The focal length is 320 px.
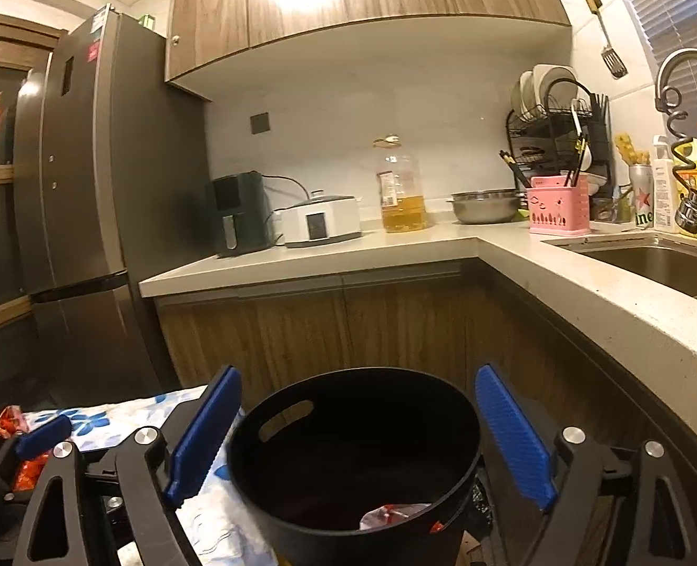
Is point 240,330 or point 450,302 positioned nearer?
point 450,302

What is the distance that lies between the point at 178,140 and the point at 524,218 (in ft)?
4.507

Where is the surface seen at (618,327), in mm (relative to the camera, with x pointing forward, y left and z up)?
(198, -222, -36)

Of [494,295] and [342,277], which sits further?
[342,277]

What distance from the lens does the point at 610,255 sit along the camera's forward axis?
1.740 ft

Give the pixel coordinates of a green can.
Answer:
[641, 203]

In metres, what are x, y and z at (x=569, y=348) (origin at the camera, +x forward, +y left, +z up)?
(0.341, -0.282, -0.084)

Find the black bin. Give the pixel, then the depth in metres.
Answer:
(360, 471), 0.366 metres

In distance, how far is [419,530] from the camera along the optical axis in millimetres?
165

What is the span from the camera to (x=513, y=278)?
0.474 m

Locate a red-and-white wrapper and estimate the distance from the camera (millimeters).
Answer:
[395,514], 329 millimeters

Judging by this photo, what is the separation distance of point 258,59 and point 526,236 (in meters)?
1.078

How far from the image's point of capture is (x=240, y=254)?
111.1 cm

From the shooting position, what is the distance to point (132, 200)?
33.28 inches

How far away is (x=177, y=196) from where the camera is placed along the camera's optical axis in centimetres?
109.3

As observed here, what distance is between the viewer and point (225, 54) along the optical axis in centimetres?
87.2

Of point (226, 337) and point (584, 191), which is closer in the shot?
point (584, 191)

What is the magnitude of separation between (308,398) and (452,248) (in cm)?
51.5

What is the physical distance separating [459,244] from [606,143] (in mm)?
681

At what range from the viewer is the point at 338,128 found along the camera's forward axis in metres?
1.234
